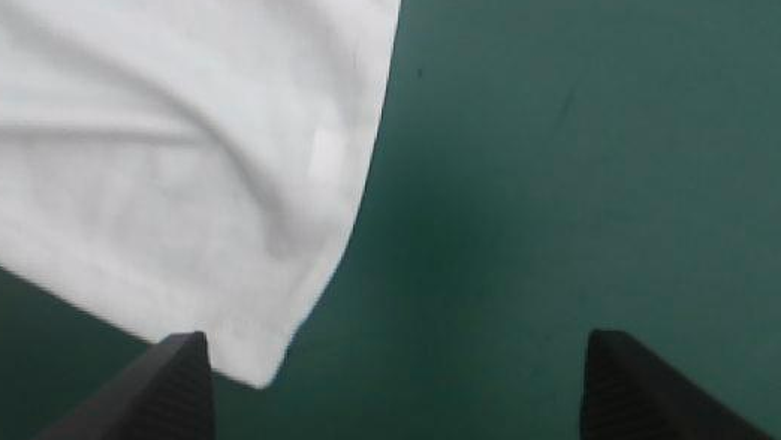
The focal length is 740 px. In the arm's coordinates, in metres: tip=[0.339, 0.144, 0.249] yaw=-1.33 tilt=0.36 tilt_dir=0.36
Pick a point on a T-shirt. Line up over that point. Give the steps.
T-shirt: pixel (133, 90)
Going straight down, the gripper lands at: (405, 272)
Gap right in the image ≈ -0.103 m
Gap up in the image ≈ 0.067 m
Image right, in the arm's axes = (cos(yaw), sin(yaw)) = (cos(-1.33), sin(-1.33)) = (0.238, -0.971)
Image up, in the arm's axes = (-sin(yaw), cos(yaw)) = (0.971, 0.238)
Move = gap right * image right + gap up * image up = -0.103 * (0.238, -0.971) + 0.067 * (0.971, 0.238) = (0.041, 0.116) m
Target = tip + move = (0.339, 0.144) + (0.041, 0.116) = (0.380, 0.260) m
Length of the move = sqrt(0.041^2 + 0.116^2) = 0.123 m
Lined up already (within 0.02 m)? 0.123 >= 0.02, so no
